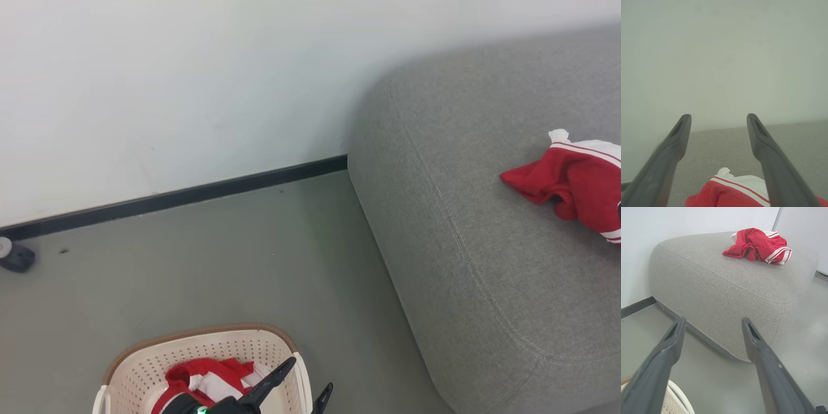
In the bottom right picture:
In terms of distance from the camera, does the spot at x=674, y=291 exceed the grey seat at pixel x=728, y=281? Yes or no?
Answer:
Yes.
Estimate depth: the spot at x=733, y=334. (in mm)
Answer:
I'd estimate 407mm.
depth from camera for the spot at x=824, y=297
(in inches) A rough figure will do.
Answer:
I'd estimate 50in.
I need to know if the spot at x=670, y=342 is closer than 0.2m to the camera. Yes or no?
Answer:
Yes.
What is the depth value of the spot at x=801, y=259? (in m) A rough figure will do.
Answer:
The depth is 0.64m.
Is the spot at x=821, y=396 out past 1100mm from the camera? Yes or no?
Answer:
No.
